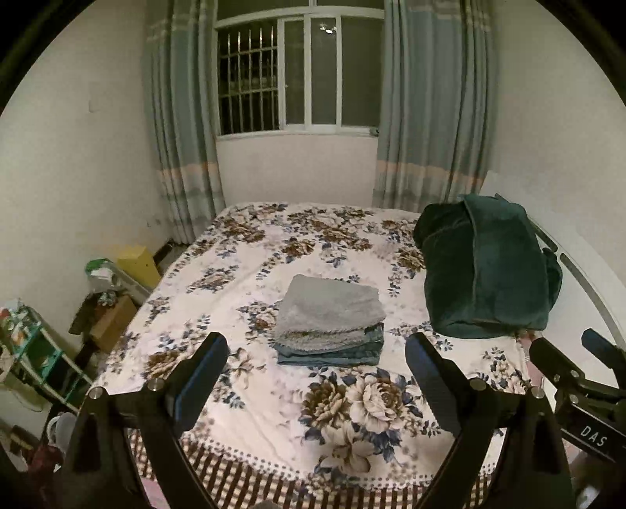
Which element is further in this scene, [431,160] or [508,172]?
[431,160]

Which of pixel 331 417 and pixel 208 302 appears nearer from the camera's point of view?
pixel 331 417

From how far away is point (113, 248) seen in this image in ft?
4.42

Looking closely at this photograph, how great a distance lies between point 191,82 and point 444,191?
1990mm

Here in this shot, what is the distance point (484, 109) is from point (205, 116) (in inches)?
77.57

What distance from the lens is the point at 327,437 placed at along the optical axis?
0.52 m

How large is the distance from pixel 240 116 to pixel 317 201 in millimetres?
968

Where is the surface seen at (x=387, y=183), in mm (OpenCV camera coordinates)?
(499, -584, 1541)

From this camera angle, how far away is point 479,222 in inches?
31.75

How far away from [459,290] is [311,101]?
5.087ft

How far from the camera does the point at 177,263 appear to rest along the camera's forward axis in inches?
43.66

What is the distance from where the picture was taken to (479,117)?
110.0cm

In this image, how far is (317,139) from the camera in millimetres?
1515

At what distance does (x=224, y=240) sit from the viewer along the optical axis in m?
1.25

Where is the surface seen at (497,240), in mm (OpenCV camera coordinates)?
(705, -106, 727)

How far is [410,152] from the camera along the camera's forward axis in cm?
139.9

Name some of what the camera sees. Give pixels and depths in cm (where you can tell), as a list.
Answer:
- pants (331,321): 63.1 cm
- dark green folded blanket (489,270): 69.6 cm
- flowered bed (235,274): 101.6 cm
- white headboard (587,286)
